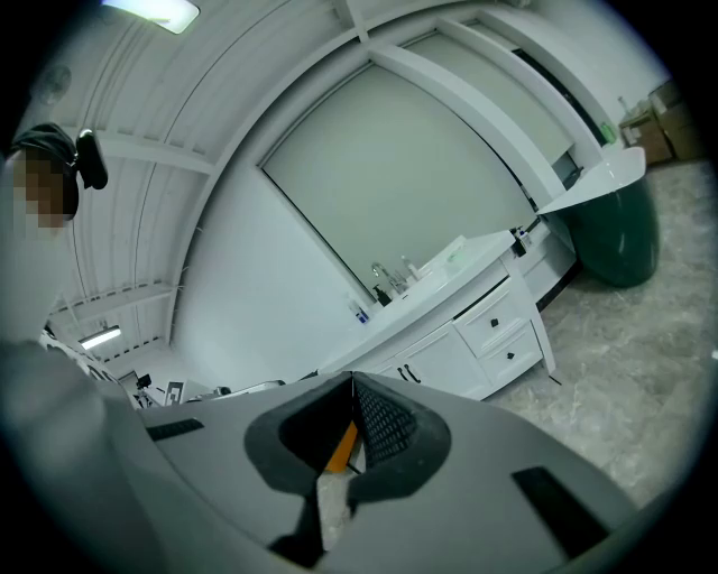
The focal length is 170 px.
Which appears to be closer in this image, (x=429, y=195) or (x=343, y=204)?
(x=429, y=195)

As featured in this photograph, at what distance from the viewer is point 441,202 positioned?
107.6 cm

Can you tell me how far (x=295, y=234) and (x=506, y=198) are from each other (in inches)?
64.58

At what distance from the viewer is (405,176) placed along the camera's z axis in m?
1.09

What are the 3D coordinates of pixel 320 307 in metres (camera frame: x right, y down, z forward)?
(-0.290, 0.149, 1.290)

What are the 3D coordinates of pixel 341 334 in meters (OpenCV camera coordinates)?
(-0.125, 0.361, 1.295)

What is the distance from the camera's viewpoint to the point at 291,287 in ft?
4.33

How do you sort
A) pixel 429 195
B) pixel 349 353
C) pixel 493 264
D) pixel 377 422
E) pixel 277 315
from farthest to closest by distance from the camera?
pixel 277 315 > pixel 429 195 > pixel 349 353 > pixel 493 264 > pixel 377 422

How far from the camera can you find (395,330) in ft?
2.10

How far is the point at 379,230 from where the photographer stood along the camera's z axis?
1.23 metres

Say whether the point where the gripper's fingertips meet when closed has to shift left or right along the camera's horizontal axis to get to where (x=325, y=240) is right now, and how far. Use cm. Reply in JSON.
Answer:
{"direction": "left", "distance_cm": 25.4}

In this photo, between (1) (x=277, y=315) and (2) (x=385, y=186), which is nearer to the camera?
(2) (x=385, y=186)

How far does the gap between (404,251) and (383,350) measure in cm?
78.3

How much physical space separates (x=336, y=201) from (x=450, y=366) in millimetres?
1335

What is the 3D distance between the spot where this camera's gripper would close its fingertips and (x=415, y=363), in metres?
0.70

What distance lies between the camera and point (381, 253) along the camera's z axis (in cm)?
126.3

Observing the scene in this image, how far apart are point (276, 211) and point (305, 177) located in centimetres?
39.2

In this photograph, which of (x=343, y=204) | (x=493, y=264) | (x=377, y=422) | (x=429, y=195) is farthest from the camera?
(x=343, y=204)

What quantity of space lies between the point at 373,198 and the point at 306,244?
0.61 m

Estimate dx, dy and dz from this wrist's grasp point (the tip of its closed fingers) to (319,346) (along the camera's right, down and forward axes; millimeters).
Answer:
(-320, 444, 1271)

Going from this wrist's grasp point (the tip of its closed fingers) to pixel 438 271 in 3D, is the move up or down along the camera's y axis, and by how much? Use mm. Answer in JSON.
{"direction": "up", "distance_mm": 149}

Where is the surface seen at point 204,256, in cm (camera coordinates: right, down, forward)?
(-178.2, -37.9, 156.2)

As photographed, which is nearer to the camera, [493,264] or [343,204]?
[493,264]

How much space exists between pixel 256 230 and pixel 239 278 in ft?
1.69

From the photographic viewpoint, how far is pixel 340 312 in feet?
4.12

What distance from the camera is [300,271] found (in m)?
1.27

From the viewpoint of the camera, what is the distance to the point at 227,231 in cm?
139.9
